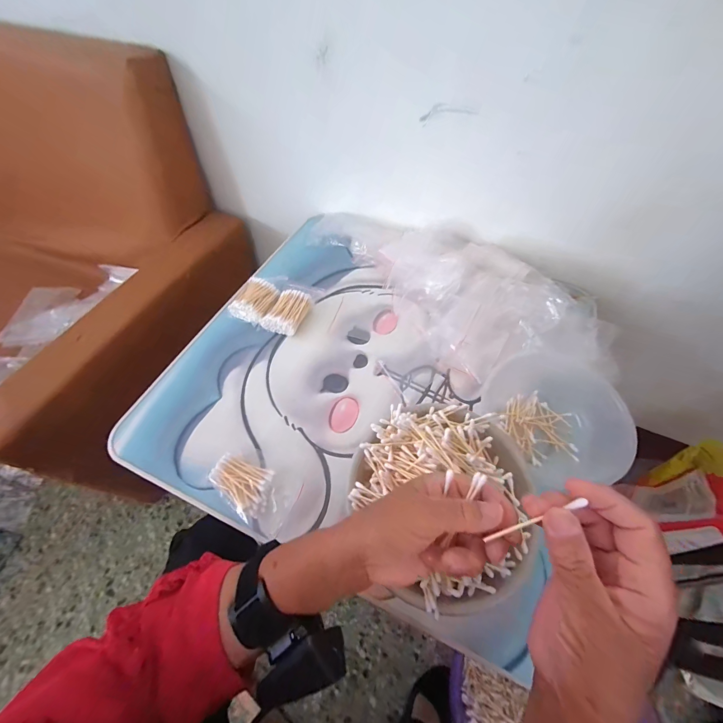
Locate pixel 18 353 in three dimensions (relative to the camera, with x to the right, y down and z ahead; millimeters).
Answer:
(-781, -18, 726)

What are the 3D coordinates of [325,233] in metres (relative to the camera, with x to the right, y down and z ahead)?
(-0.071, -0.253, 0.630)

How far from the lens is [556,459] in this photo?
406mm

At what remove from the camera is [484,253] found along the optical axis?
58.2cm

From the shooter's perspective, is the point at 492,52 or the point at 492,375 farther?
the point at 492,52

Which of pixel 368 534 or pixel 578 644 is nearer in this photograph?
pixel 578 644

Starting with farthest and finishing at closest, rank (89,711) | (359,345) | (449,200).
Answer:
1. (449,200)
2. (359,345)
3. (89,711)

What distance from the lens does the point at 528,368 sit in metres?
0.451

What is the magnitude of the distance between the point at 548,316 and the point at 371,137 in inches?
25.54

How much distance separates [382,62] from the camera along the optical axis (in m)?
0.710

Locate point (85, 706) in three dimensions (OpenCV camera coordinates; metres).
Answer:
(-0.178, 0.223, 0.206)

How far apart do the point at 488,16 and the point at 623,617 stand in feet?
3.207

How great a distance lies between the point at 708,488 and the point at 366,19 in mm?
1104

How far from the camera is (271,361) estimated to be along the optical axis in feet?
1.590

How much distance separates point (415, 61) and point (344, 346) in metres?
0.695

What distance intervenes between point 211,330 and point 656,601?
0.554 meters

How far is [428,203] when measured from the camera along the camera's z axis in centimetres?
88.9

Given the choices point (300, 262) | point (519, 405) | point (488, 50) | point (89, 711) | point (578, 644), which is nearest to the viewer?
point (578, 644)

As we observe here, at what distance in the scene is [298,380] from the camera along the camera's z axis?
0.466 metres

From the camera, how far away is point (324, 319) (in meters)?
0.525

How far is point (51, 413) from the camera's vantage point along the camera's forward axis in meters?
0.503

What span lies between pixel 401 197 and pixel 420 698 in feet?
3.784

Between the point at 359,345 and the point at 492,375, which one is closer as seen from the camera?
the point at 492,375
